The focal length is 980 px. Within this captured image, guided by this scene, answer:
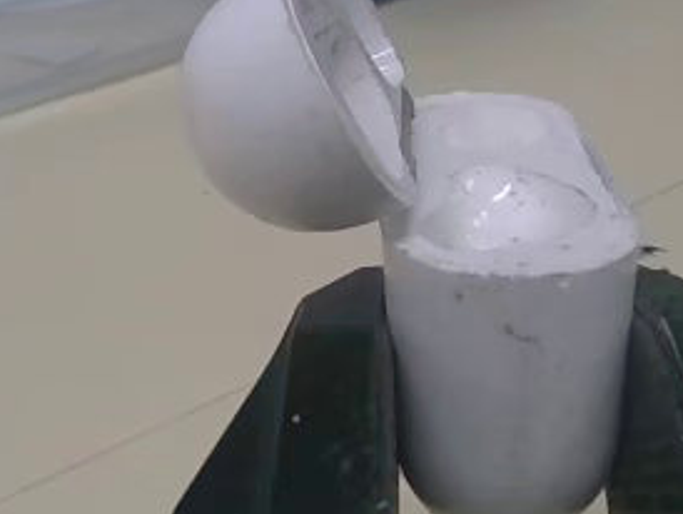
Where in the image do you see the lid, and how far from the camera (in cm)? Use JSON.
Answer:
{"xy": [280, 81], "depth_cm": 7.0}

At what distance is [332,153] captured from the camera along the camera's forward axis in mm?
73

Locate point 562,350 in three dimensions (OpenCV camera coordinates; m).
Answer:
(0.017, 0.007, 0.074)

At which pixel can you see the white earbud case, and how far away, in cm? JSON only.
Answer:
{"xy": [504, 290], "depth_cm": 7.1}

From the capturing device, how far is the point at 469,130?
0.085m

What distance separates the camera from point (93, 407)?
0.281 meters

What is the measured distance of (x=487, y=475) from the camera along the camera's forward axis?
78mm

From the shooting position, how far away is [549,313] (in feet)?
0.236

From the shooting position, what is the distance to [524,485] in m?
0.078

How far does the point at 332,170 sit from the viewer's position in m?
0.074

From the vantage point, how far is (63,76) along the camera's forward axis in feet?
1.555

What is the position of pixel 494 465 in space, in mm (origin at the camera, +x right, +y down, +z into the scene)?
(12, 16, 78)

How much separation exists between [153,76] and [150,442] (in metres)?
0.275

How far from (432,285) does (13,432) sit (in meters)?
0.228
